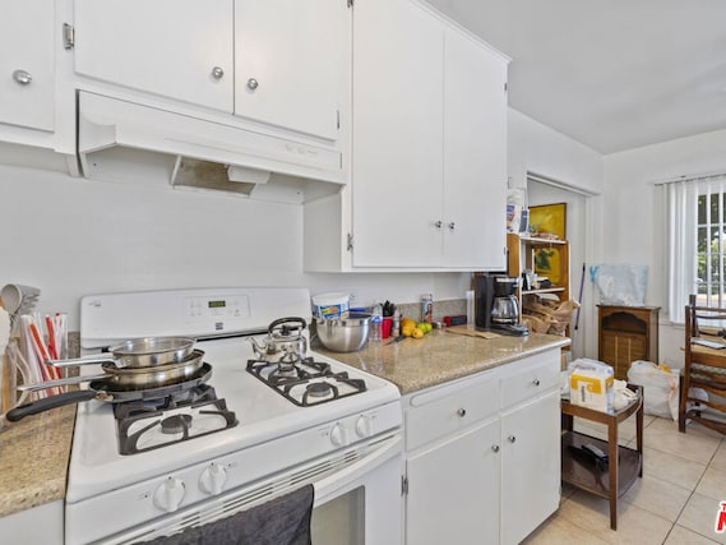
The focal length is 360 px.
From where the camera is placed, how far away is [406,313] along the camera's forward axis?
6.64 feet

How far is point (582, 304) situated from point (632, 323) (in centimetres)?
48

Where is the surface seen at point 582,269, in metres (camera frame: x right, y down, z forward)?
(2.45, -0.03, 3.92)

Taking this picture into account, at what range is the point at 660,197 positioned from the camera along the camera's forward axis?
3.54 meters

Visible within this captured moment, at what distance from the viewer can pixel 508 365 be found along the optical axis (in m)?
1.48

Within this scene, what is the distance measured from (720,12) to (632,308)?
2622mm

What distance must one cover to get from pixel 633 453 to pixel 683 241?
237 centimetres

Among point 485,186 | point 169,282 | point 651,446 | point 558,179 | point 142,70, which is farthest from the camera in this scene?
point 558,179

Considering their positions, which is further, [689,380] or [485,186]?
[689,380]

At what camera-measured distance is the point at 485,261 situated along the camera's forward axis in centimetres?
199

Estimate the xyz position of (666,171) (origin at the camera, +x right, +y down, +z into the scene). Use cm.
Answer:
(298, -99, 345)

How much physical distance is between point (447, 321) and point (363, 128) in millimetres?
1232

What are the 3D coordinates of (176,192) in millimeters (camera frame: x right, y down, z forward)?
(-704, -304, 1361)

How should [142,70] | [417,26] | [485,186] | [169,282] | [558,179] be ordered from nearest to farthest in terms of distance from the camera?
[142,70] → [169,282] → [417,26] → [485,186] → [558,179]

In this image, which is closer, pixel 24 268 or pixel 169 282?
pixel 24 268

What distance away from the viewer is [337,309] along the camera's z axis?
5.23 feet

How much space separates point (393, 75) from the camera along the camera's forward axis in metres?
1.56

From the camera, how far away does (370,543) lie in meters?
0.99

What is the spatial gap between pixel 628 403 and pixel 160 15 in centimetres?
262

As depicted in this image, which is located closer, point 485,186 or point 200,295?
point 200,295

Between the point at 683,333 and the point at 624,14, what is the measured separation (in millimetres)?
3046

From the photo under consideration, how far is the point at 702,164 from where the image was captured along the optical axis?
323 cm

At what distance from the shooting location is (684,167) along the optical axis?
3337mm
